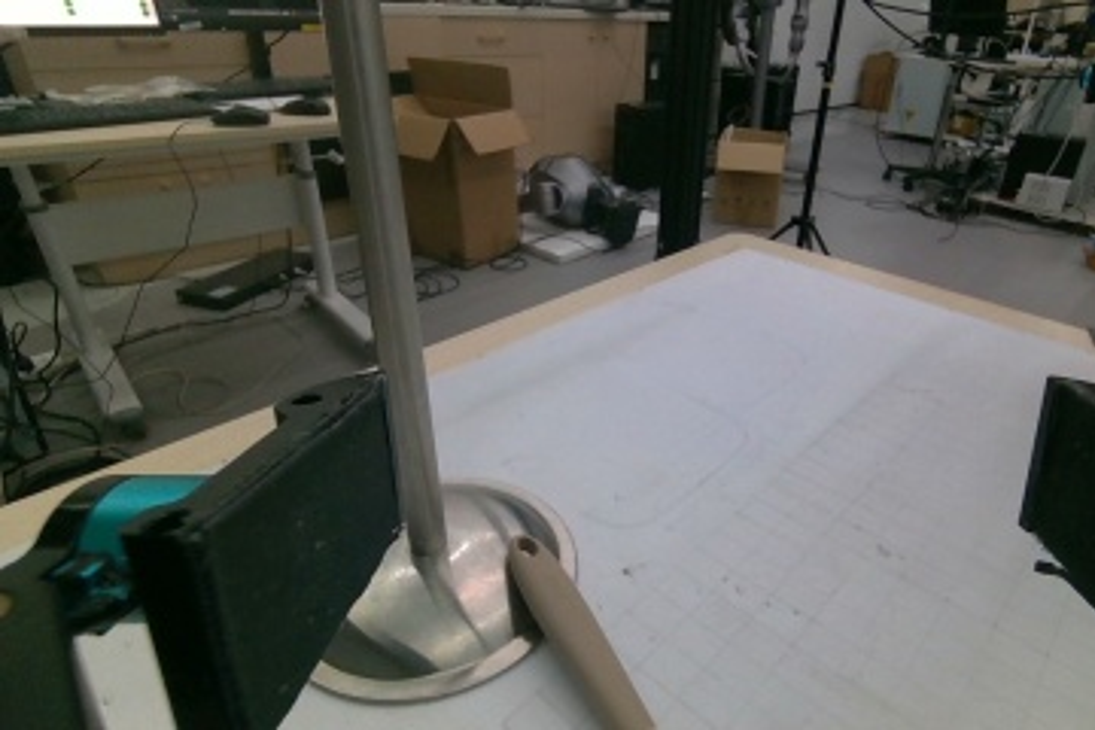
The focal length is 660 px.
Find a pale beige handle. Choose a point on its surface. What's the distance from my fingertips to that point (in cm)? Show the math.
Where the fingertips would meet: at (701, 408), depth: about 11.4 cm
Pale beige handle: at (558, 606), depth: about 30.6 cm
Ahead = object depth - fingertip depth = 30.6 - 11.4 = 19.2 cm
Right of the fingertips: about -5.0 cm
Down from the fingertips: about 10.5 cm
Total distance = sqrt(ahead^2 + right^2 + down^2) = sqrt(19.2^2 + (-5.0)^2 + 10.5^2) = 22.4 cm
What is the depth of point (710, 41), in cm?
155.1
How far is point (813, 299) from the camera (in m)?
0.691
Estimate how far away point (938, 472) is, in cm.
44.0
